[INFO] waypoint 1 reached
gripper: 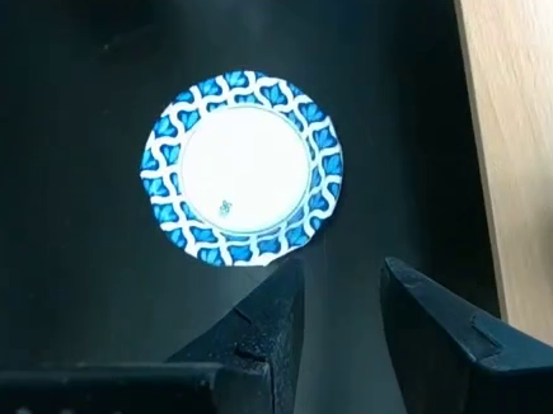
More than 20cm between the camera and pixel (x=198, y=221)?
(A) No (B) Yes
(B) Yes

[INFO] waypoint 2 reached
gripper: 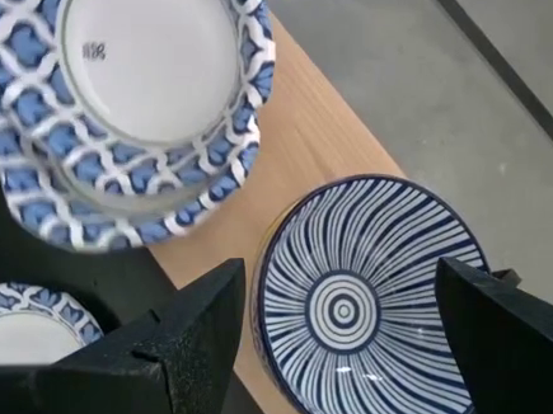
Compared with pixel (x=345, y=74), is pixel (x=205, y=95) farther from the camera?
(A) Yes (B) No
(B) No

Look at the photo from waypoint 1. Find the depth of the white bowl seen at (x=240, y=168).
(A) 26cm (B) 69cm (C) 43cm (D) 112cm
(C) 43cm

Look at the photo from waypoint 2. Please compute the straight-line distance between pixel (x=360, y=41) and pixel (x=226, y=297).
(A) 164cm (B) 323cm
(A) 164cm

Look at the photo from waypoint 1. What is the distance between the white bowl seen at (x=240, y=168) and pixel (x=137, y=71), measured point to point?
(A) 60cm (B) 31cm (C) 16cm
(C) 16cm

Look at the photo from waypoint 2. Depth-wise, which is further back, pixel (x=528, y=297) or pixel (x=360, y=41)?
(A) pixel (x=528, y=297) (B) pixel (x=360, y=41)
(B) pixel (x=360, y=41)

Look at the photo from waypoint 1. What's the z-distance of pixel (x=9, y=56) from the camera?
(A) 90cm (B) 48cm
(B) 48cm

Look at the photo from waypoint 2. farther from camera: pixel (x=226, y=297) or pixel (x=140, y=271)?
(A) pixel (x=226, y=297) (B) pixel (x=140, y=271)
(B) pixel (x=140, y=271)

